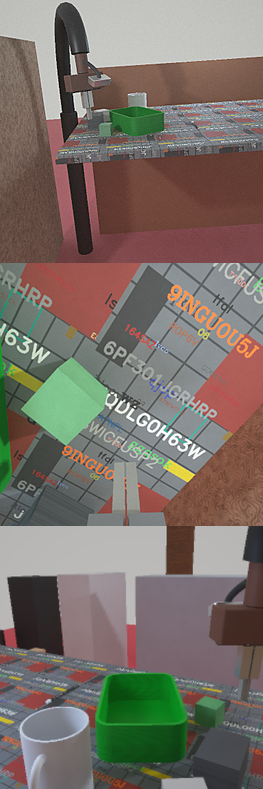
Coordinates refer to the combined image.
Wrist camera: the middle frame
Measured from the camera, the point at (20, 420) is 21.8 centimetres away.
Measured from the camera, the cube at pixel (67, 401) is 16.7 centimetres away.
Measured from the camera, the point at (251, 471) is 49.7 centimetres away.
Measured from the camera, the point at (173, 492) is 24.8 centimetres away.
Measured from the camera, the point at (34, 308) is 18.6 centimetres away.
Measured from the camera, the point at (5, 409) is 21.1 centimetres away.
